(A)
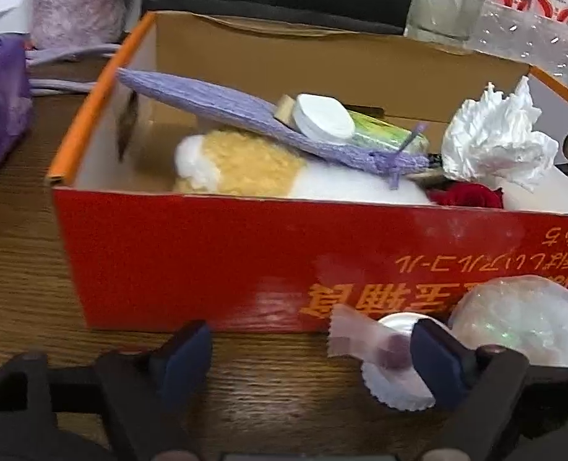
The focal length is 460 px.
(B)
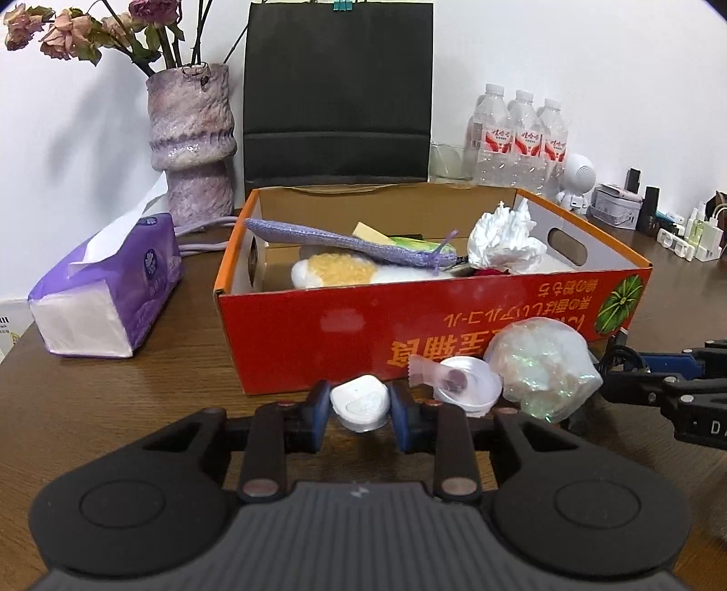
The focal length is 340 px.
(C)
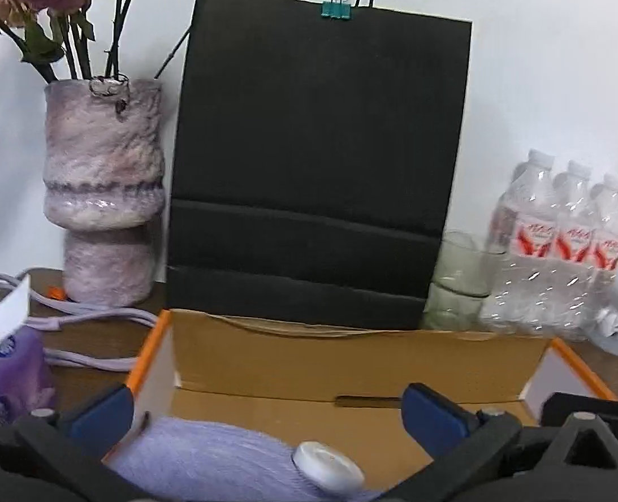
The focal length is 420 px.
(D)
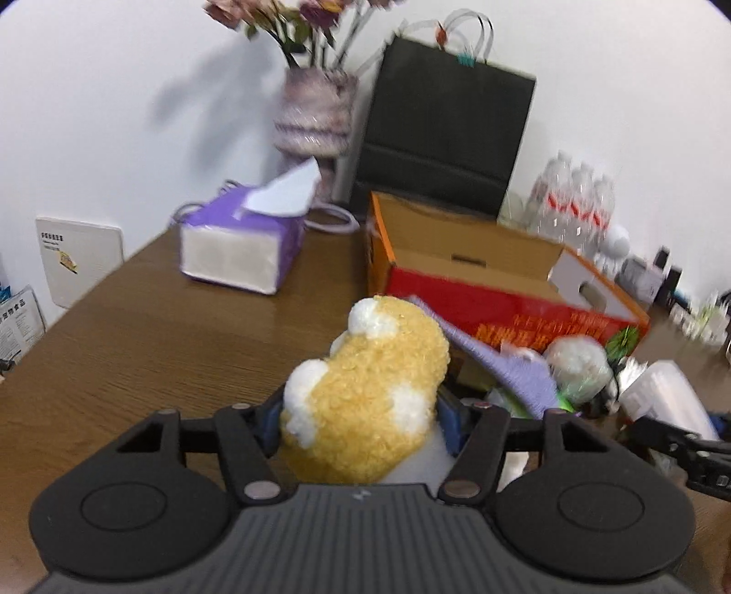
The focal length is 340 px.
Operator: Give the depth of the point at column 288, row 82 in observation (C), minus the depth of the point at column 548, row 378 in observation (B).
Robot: 7.8 inches
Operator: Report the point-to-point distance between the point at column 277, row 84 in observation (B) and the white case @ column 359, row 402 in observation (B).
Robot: 16.5 inches
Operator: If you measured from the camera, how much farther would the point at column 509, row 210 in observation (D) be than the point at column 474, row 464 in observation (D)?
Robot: 22.1 inches
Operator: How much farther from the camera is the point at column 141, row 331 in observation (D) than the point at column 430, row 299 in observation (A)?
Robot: 2.2 inches
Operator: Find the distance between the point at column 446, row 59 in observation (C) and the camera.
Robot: 13.1 inches
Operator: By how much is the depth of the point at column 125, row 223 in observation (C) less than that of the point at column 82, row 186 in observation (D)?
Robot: 10.6 inches
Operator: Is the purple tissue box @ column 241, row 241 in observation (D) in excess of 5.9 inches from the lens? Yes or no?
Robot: yes
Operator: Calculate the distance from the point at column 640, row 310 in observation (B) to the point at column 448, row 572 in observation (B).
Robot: 15.5 inches
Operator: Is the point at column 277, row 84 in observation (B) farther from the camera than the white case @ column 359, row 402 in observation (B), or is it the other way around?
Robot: the point at column 277, row 84 in observation (B)
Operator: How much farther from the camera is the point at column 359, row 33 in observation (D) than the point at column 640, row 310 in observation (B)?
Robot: 8.0 inches
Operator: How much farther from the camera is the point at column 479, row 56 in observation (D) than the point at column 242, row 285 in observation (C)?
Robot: 3.8 inches
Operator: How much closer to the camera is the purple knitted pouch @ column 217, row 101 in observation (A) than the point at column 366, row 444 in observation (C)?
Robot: 4.0 inches
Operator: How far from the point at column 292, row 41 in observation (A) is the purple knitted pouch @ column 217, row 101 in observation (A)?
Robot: 6.7 inches
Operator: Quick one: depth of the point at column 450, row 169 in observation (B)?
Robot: 20.1 inches
